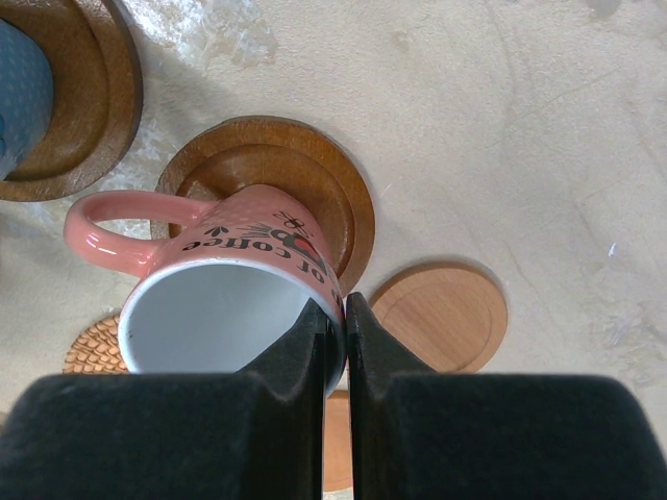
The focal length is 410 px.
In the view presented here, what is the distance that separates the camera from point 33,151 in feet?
0.579

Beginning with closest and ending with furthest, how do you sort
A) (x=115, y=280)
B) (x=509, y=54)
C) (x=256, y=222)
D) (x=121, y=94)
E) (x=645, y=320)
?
1. (x=256, y=222)
2. (x=121, y=94)
3. (x=509, y=54)
4. (x=115, y=280)
5. (x=645, y=320)

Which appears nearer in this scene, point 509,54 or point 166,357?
point 166,357

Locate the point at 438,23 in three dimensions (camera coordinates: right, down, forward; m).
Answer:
(0.044, -0.103, 0.181)

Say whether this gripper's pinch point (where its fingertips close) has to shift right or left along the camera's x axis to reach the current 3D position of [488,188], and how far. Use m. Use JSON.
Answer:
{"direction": "right", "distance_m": 0.079}

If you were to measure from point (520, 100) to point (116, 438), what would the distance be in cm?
21.8

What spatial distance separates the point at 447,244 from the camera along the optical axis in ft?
0.746

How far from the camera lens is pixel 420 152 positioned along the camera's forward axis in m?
0.204

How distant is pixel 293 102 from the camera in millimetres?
188

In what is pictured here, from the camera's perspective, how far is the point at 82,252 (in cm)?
13.1

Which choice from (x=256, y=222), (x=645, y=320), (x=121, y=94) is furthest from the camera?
(x=645, y=320)

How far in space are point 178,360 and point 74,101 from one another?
12.0 cm

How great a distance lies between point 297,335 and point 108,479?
71 mm

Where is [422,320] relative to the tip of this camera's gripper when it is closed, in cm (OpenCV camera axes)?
(4.9, 2.2, 9.0)

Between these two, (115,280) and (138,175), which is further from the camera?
(115,280)

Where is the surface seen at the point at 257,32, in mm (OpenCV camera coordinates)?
(-36, -96, 175)

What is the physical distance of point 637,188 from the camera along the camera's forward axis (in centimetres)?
22.6

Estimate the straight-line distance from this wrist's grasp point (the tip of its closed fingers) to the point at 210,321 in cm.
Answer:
4.9

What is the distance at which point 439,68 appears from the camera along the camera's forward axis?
188mm

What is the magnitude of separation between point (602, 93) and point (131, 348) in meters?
0.236

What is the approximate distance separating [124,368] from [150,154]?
125mm

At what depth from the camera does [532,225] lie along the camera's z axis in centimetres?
22.8

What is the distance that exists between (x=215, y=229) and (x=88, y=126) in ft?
0.323

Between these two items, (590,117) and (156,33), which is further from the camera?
(590,117)

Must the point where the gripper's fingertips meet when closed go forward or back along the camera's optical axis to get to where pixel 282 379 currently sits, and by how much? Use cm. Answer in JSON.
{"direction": "back", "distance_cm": 7.6}

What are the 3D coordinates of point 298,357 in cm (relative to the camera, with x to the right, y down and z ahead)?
(-0.9, 2.2, 8.6)

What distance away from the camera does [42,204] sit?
195 mm
